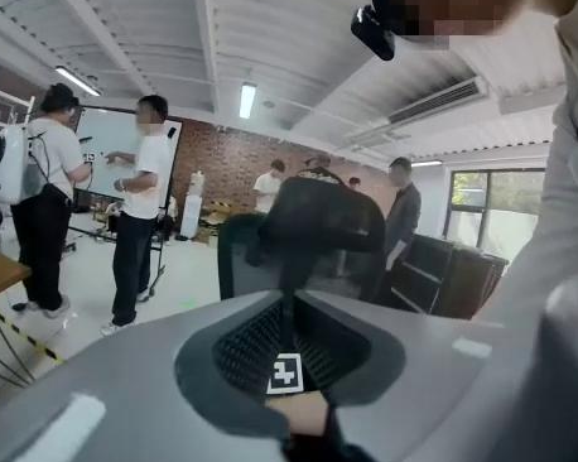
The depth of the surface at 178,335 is six centimetres.
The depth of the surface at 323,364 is nine centimetres.
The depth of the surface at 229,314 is eight centimetres.
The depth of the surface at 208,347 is six centimetres.
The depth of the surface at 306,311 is ten centimetres.
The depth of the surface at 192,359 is six centimetres.
